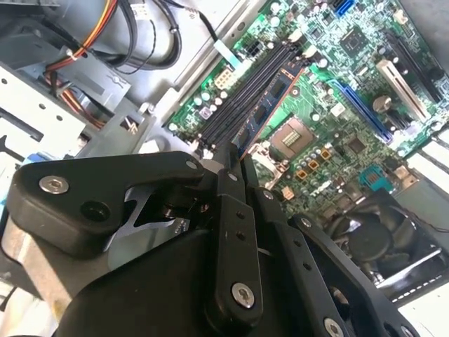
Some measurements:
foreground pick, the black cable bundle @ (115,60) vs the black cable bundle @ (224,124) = black cable bundle @ (115,60)
